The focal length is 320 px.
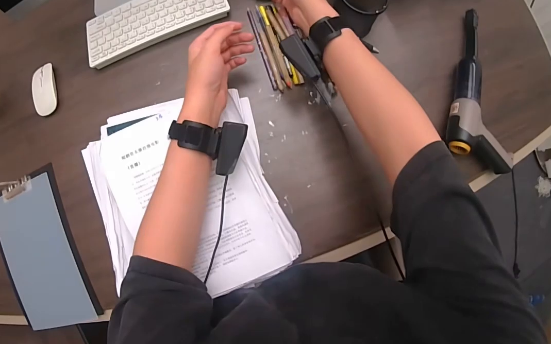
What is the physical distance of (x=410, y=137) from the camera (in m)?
0.333

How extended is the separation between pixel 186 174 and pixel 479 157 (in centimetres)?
50.3

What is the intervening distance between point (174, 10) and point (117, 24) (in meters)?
0.122

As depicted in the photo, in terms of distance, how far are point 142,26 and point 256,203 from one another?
0.382 m

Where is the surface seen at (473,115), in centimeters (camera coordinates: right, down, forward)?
(35.5, -9.2, 47.7)

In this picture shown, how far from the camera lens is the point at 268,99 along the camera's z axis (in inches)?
20.49

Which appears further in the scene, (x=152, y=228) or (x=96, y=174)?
(x=96, y=174)

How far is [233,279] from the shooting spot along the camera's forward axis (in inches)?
17.97

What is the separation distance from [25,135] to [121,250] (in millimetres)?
332

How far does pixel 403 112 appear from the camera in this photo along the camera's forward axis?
1.101 ft

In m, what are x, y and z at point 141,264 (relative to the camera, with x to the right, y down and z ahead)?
(-0.162, 0.117, 0.354)

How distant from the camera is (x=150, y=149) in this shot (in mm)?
470

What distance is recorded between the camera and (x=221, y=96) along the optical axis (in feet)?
1.351

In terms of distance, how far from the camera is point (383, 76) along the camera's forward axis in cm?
35.2

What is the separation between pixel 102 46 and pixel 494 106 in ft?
2.617

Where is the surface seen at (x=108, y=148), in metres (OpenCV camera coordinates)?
(-0.267, -0.035, 0.458)

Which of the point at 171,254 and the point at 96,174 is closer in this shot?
the point at 171,254

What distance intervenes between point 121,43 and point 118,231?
1.107ft

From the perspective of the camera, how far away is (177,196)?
379 millimetres

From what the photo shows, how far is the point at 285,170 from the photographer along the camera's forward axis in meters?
0.514
